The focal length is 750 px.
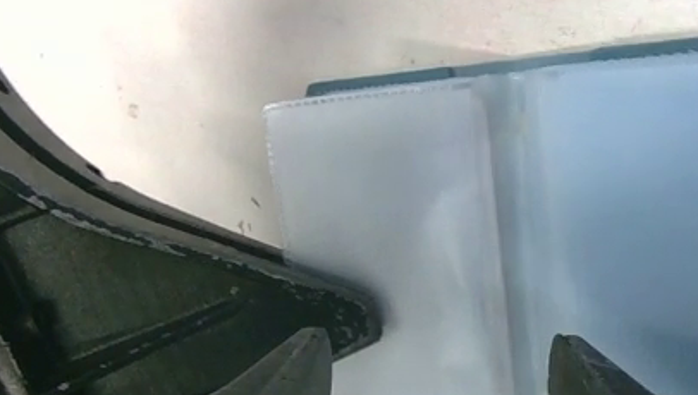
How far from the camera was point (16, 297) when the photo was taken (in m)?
0.172

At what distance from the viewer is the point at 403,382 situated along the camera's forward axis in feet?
0.675

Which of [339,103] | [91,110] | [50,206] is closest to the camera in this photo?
[50,206]

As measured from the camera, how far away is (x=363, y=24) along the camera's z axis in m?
0.219

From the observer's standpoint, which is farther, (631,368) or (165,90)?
(165,90)

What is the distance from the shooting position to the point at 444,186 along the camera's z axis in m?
0.188

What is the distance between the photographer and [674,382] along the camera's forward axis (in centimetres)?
15.0

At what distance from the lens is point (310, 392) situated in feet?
0.411

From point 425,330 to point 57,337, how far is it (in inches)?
3.50

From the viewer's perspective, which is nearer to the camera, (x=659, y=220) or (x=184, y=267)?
(x=659, y=220)

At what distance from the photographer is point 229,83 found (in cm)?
27.4

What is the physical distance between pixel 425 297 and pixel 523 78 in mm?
64

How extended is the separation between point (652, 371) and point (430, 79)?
9.6 centimetres

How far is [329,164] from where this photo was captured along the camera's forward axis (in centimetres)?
19.3

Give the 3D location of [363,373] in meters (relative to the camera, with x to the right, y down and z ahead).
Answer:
(0.004, 0.049, 0.206)

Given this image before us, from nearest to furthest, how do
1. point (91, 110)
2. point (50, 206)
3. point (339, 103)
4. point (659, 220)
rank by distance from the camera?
point (659, 220)
point (50, 206)
point (339, 103)
point (91, 110)

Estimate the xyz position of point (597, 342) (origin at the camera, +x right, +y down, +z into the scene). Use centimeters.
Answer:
(5.7, 3.3, 16.4)

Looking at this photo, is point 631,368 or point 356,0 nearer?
point 631,368

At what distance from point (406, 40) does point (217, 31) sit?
0.301 feet

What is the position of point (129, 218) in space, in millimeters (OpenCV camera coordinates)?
(-49, 5, 179)

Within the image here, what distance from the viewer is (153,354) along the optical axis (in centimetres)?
17.9

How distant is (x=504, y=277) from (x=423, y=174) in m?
0.033

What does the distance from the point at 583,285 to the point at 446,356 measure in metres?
0.050
